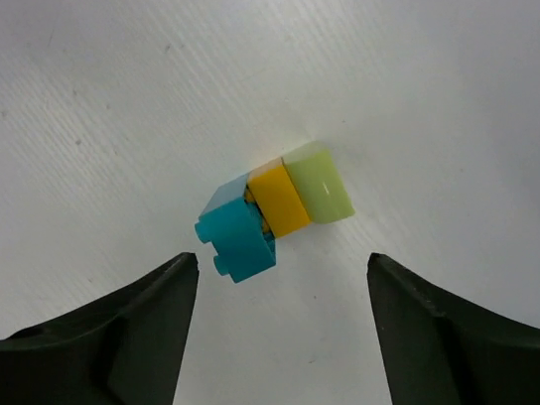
[request] how far is the point at x=0, y=251 from the point at x=343, y=375 in real life
A rough figure will do.
[reply] Looks like 21 cm.
[request] Can you tell how far the point at x=0, y=251 is from the camera? A rough figure will do.
[reply] It's 22 cm away.
[request] Work out which of the point at x=54, y=20 and the point at x=343, y=375 is closer to the camera.
[reply] I'd say the point at x=54, y=20.
[request] Which sits in front relative to the camera, the point at x=204, y=80 or the point at x=373, y=403?
[reply] Pretty sure it's the point at x=204, y=80.
